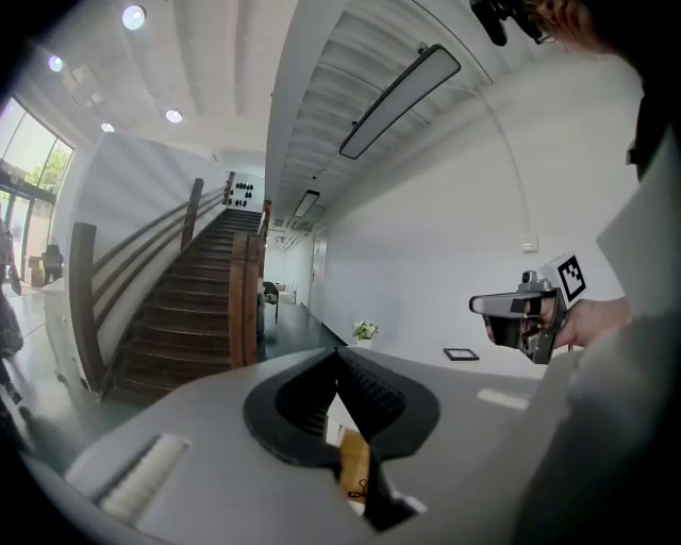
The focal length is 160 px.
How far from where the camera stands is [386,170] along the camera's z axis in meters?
1.725

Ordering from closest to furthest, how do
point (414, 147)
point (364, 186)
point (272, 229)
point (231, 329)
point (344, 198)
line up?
point (231, 329), point (414, 147), point (364, 186), point (344, 198), point (272, 229)

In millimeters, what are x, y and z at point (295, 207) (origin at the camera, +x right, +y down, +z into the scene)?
(-1027, -1501, 3559)

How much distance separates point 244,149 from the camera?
3889mm

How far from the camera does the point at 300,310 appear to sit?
4339 mm

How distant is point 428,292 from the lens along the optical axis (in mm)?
1185

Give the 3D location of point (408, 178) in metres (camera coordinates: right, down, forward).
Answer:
(0.696, -0.937, 1.422)

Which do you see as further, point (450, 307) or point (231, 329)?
point (450, 307)

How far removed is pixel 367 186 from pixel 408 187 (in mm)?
798

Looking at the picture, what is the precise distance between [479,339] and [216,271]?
2.861 metres

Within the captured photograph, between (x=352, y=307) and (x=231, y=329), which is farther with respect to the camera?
(x=352, y=307)

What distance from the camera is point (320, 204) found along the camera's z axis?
343.9 centimetres

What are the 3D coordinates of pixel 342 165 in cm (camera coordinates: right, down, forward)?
(4.3, -148.0, 202.1)

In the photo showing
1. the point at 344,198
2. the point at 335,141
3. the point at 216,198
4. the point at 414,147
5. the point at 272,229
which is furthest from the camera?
the point at 272,229

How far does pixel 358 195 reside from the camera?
7.591ft

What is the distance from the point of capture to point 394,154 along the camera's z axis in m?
1.598

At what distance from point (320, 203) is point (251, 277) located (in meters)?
2.987

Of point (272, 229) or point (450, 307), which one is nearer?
point (450, 307)

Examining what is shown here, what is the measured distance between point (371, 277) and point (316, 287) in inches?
83.65

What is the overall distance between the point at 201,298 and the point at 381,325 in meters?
2.039

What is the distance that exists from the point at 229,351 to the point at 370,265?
176.8cm

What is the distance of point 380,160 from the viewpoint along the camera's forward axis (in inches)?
72.11

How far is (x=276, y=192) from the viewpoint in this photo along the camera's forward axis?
253.8cm
